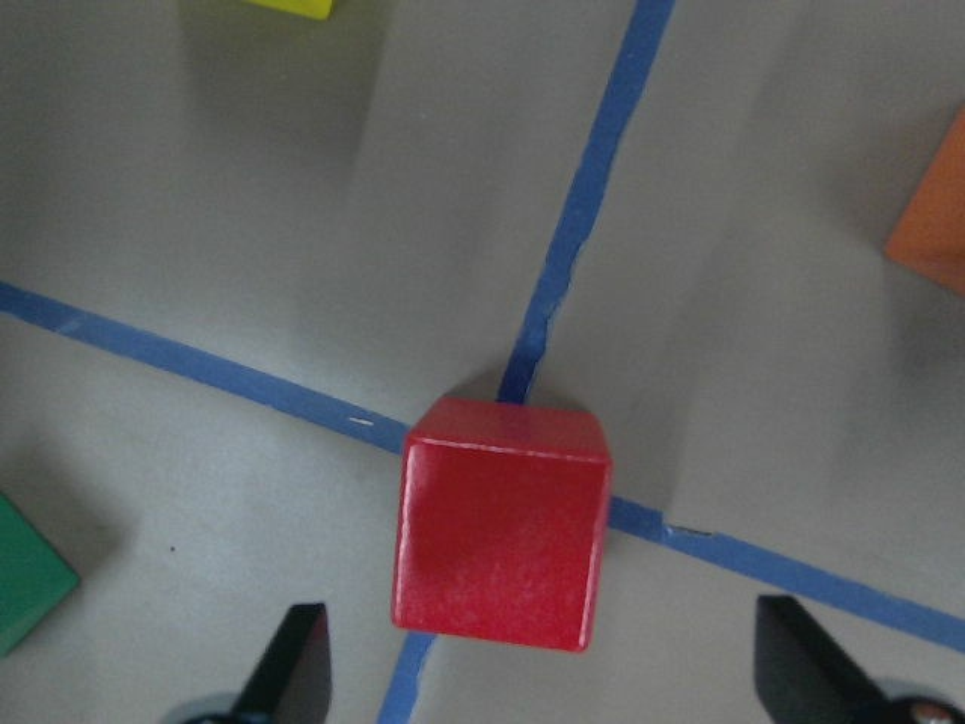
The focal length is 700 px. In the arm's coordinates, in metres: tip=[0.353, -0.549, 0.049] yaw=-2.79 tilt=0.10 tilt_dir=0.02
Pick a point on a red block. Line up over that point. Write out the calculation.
Red block: pixel (504, 504)
Where the gripper would land: (537, 605)
Gap right in the image ~ -0.007 m
Gap up in the image ~ 0.025 m
Image right, in the arm's axes = (cos(yaw), sin(yaw)) = (cos(-2.79), sin(-2.79)) = (-0.939, -0.344)
Image up, in the arm's axes = (-sin(yaw), cos(yaw)) = (0.344, -0.939)
Move = gap right * image right + gap up * image up = -0.007 * (-0.939, -0.344) + 0.025 * (0.344, -0.939) = (0.015, -0.021) m
Target = tip + move = (0.353, -0.549) + (0.015, -0.021) = (0.368, -0.570) m
Length of the move = sqrt(0.015**2 + (-0.021)**2) = 0.026 m
Lined up before the move (within 0.02 m)? 0.026 >= 0.02, so no
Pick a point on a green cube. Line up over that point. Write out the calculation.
Green cube: pixel (38, 579)
Where the gripper would land: (537, 605)
Gap right in the image ~ -0.157 m
Gap up in the image ~ -0.013 m, ignoring height (the point only appears above the landing spot because of the viewpoint)
Image right, in the arm's axes = (cos(yaw), sin(yaw)) = (cos(-2.79), sin(-2.79)) = (-0.939, -0.344)
Image up, in the arm's axes = (-sin(yaw), cos(yaw)) = (0.344, -0.939)
Move = gap right * image right + gap up * image up = -0.157 * (-0.939, -0.344) + (-0.013) * (0.344, -0.939) = (0.143, 0.066) m
Target = tip + move = (0.353, -0.549) + (0.143, 0.066) = (0.496, -0.483) m
Length of the move = sqrt(0.143**2 + 0.066**2) = 0.157 m
Lined up before the move (within 0.02 m)? 0.157 >= 0.02, so no
